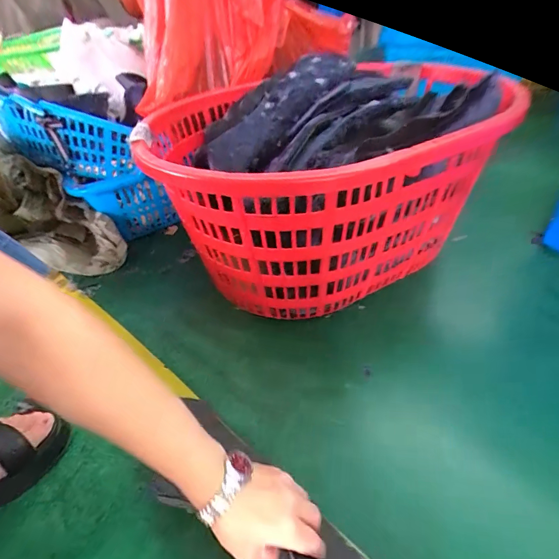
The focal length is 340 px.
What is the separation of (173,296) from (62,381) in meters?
0.431

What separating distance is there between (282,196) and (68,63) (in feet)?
3.073

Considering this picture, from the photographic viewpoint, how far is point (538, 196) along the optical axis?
0.971 m

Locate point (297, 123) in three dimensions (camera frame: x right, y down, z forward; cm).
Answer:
(2.9, -25.0, 53.8)

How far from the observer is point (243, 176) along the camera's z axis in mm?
367

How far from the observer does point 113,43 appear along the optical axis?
2.832 ft

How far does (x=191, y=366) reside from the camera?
0.556 m

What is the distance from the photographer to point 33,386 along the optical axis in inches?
9.87

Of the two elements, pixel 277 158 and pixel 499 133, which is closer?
pixel 499 133

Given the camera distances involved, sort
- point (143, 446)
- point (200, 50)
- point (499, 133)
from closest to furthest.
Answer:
point (143, 446) → point (499, 133) → point (200, 50)

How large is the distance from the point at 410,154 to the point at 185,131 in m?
0.466

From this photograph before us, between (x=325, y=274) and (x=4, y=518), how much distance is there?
1.651ft

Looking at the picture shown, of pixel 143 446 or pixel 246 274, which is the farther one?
pixel 246 274

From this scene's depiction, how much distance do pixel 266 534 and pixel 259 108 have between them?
0.596 meters

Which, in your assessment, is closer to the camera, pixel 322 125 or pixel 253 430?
pixel 253 430

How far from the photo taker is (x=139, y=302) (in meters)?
0.664

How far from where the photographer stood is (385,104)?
1.728ft

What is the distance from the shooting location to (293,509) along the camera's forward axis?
0.989 ft

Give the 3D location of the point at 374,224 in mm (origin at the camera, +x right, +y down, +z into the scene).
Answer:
(129, -75, 458)

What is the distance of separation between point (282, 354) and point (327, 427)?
0.440 feet

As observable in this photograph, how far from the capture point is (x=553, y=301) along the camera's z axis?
0.579 m

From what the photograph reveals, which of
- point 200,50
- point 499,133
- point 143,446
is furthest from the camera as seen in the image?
point 200,50

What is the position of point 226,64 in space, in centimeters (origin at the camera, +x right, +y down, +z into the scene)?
(-12.3, -49.3, 77.4)
